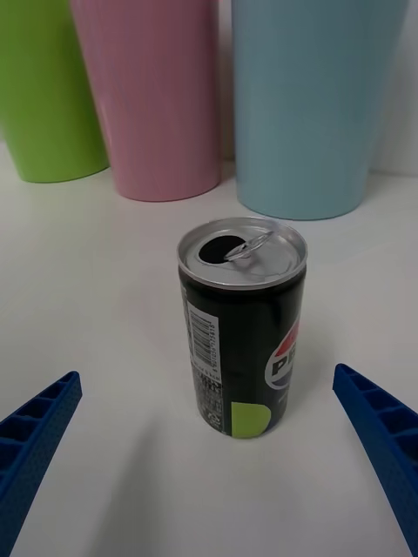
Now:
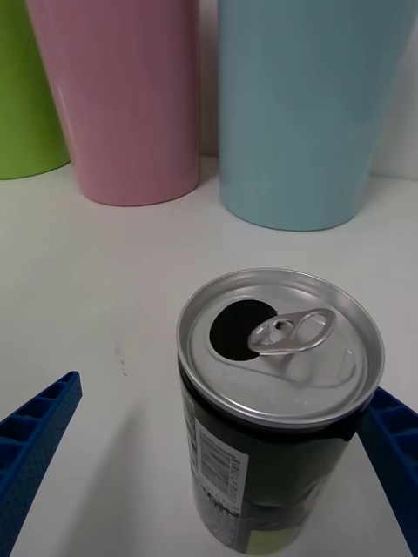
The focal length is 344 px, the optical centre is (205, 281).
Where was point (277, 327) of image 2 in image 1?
[243, 248]
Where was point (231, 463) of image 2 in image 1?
[209, 330]
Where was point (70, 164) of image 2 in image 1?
[109, 169]
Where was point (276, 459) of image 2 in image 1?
[234, 320]
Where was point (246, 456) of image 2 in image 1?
[217, 318]
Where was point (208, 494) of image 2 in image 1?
[201, 375]
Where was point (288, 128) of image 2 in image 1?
[290, 130]
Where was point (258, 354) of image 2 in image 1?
[227, 260]
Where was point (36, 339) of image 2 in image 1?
[81, 298]
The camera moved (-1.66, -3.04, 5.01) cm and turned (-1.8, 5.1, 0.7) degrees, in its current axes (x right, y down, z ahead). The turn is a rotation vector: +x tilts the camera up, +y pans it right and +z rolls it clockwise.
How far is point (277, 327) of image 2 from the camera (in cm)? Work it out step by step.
Same point in image 1: (243, 248)
Lens distortion: small
With the camera's turn undone = (243, 248) rotated by (1.8, -5.1, -0.7) degrees = (212, 237)
Parallax in y = 237 - 327 = -90 px
Pixels from centre = 237 - 281 = -44 px
Depth = (focal length * move down - pixels from centre * move ahead) / parallax = (344 * (-3.04) - (-44) * 5.01) / (-90) = (-1045.76 - (-220.44)) / (-90) = -825.32 / (-90) = 9.2 cm
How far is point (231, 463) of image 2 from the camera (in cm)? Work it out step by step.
Same point in image 1: (209, 330)
Lens distortion: small
With the camera's turn undone = (209, 330) rotated by (1.8, -5.1, -0.7) degrees = (179, 319)
Parallax in y = 319 - 463 = -144 px
Pixels from centre = 319 - 281 = 38 px
Depth = (focal length * move down - pixels from centre * move ahead) / parallax = (344 * (-3.04) - 38 * 5.01) / (-144) = (-1045.76 - 190.38) / (-144) = -1236.14 / (-144) = 8.6 cm
